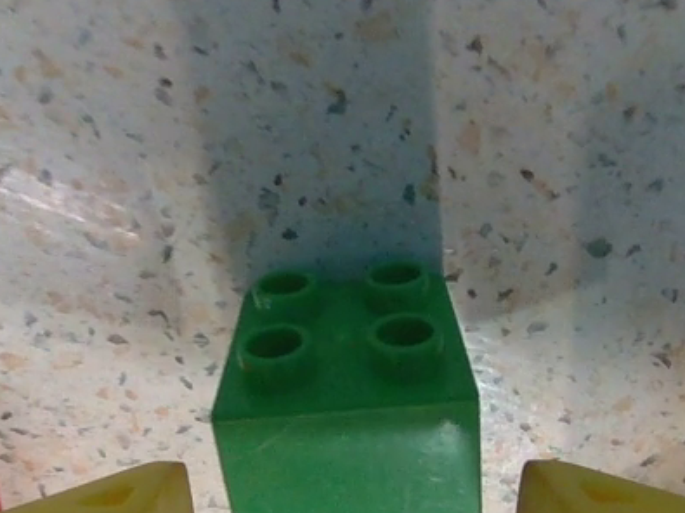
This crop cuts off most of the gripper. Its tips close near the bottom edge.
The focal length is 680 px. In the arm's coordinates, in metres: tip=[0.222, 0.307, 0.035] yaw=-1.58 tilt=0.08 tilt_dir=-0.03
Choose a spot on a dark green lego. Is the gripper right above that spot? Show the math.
Dark green lego: at (347, 415)
Spot straight below the gripper: (354, 496)
Offset right in the picture ≈ 0.000 m
Offset up in the picture ≈ 0.019 m
Picture right, in the arm's axes = (cos(yaw), sin(yaw)) = (cos(-1.58), sin(-1.58)) = (-0.009, -1.000)
Picture up, in the arm's axes = (-sin(yaw), cos(yaw)) = (1.000, -0.009)
Move = offset right · picture right + offset up · picture up = 0.000 · (-0.009, -1.000) + 0.019 · (1.000, -0.009) = (0.019, 0.000) m
Target = tip + move = (0.222, 0.307) + (0.019, 0.000) = (0.241, 0.307) m
Length of the move = √(0.019² + 0.000²) = 0.019 m
Lined up (within 0.02 m)? 0.019 < 0.02, so yes
